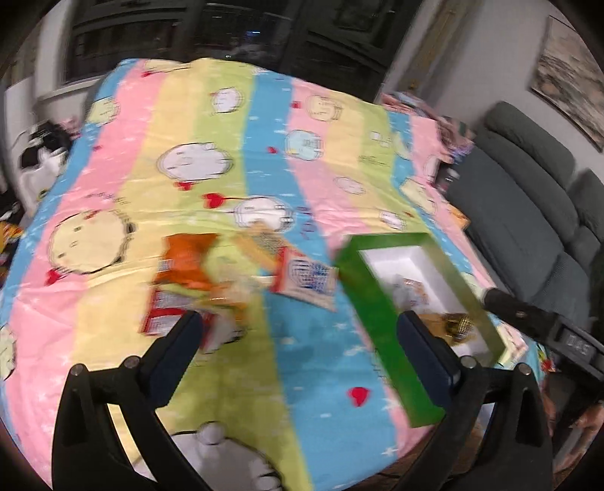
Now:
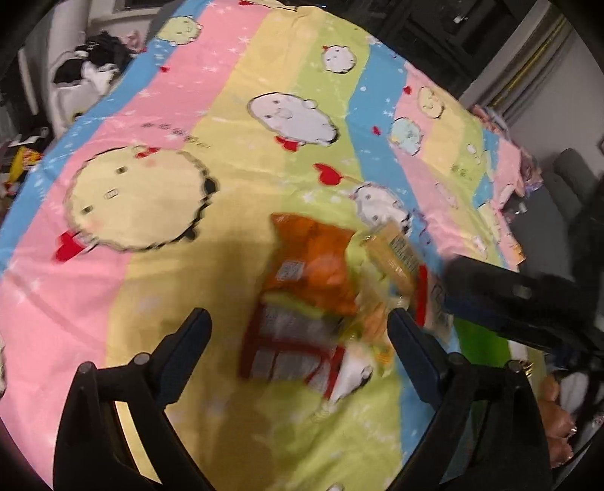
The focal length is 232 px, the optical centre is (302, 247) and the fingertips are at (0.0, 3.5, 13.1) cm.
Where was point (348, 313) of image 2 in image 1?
[207, 289]
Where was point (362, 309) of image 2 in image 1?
[215, 284]
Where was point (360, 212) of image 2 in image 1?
[238, 221]
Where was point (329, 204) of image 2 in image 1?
[209, 221]
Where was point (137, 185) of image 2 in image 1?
[87, 236]
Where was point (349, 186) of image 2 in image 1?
[232, 204]
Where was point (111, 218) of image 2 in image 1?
[75, 257]
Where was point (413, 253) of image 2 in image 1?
[281, 241]
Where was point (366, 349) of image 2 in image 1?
[229, 314]
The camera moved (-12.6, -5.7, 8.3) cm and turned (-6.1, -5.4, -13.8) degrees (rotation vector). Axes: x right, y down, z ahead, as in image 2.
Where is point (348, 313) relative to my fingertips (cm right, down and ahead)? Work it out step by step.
Same point in image 1: (207, 289)
Lens distortion: too large to triangulate
Depth by eye ≈ 17.6 cm
Right of the camera ≈ 3.7 cm
Down from the camera ≈ 5.3 cm
Offset = (right, down, depth) - fingertips = (3.7, 5.3, 17.6) - (0.0, 3.5, 13.1) = (3.7, 1.8, 4.5) cm
If I closed now, would that point be between the fingertips? no
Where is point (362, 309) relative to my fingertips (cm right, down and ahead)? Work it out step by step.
Same point in image 1: (215, 284)
Lens distortion: too large to triangulate
Depth by eye ≈ 17.6 cm
Right of the camera ≈ 4.8 cm
Down from the camera ≈ 5.0 cm
Offset = (right, down, depth) - fingertips = (4.8, 5.0, 17.6) - (0.0, 3.5, 13.1) = (4.8, 1.5, 4.5) cm
If I closed now, would that point be between the fingertips? no
